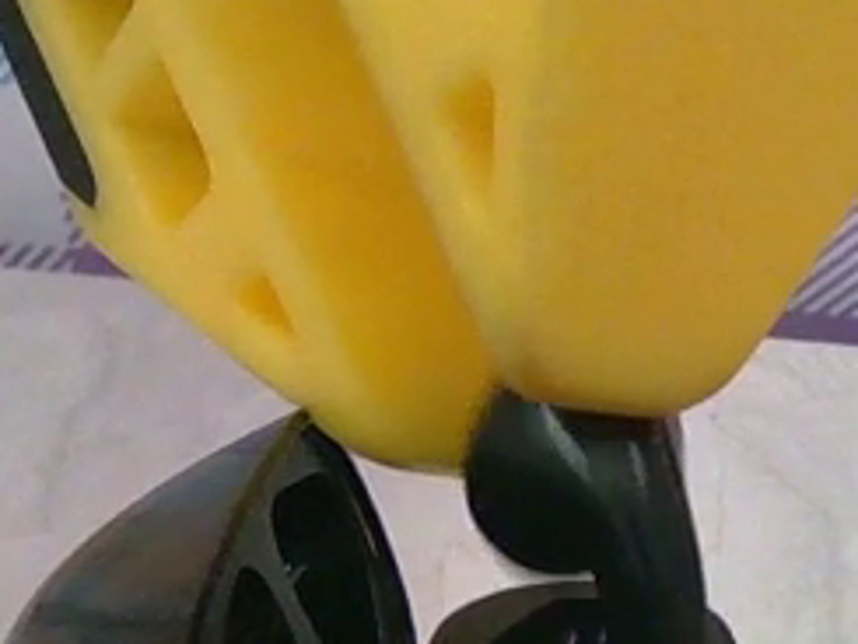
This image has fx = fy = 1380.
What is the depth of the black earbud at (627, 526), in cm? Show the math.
True size ≈ 1.7 cm
Edge pixels: (496, 402), (706, 601)
Apparent size = sqrt((706 - 496)^2 + (601 - 402)^2) = 289 px
Distance = focal length * true size / apparent size = 1380 * 1.7 / 289 = 8.1 cm
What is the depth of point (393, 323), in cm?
8.3
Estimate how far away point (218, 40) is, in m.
0.083
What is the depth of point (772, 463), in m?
0.592
